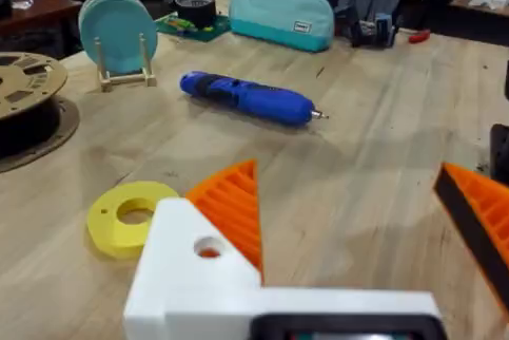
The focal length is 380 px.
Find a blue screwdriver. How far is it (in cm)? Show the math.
Pixel: (276, 104)
Opposite edges: (180, 80), (327, 117)
Apparent span = √((327 − 180)² + (117 − 80)²) = 152 px
True span ≈ 22.4 cm
Depth = focal length × true span / apparent span = 380 × 22.4 / 152 = 56.0 cm
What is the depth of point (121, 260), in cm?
34.3
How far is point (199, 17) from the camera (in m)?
0.796
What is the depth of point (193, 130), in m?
0.518
